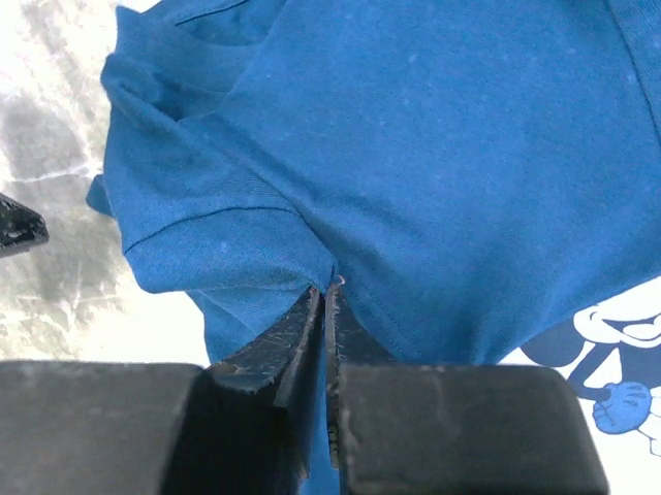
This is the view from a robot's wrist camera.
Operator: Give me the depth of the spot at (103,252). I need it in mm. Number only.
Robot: 216
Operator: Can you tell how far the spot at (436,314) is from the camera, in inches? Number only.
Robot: 6.8
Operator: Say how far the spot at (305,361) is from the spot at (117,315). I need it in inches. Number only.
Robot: 7.0
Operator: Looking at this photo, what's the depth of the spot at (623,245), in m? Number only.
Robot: 0.150
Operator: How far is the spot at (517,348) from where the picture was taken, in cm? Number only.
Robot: 16.8
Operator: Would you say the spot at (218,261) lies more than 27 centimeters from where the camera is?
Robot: No
